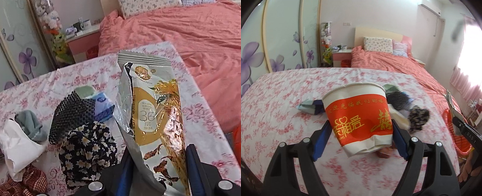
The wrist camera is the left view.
What depth would a depth sensor at the camera report for the crinkly snack wrapper at [153, 125] in cm? 12 cm
camera to pixel [196, 5] distance pls
Measure in cm. 171 cm
From the camera's point of view, is pixel [19, 158] or pixel [136, 2] farther away? Pixel [136, 2]
